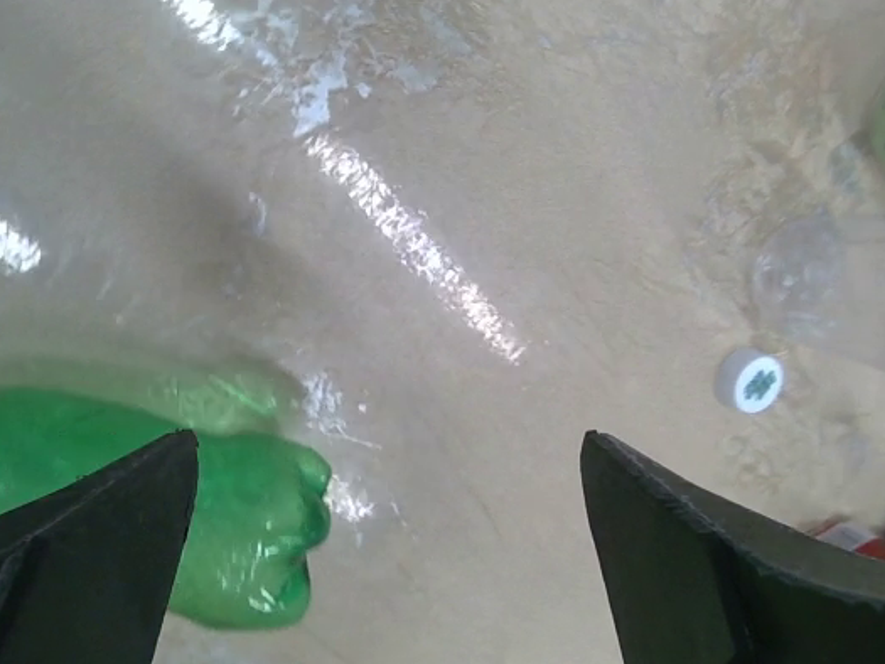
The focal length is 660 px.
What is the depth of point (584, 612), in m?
0.329
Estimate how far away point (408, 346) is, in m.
0.256
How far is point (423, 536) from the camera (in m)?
0.284
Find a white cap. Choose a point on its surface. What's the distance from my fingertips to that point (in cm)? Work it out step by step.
Where the fingertips would meet: at (387, 441), depth ≈ 14.8 cm
White cap: at (747, 376), depth ≈ 30.6 cm
Ahead = object depth - fingertip depth = 30.6 - 14.8 = 15.8 cm
Right of the fingertips ≈ 16.0 cm
Down from the fingertips ≈ -0.4 cm
Total distance = sqrt(ahead^2 + right^2 + down^2) = sqrt(15.8^2 + 16.0^2 + (-0.4)^2) = 22.5 cm
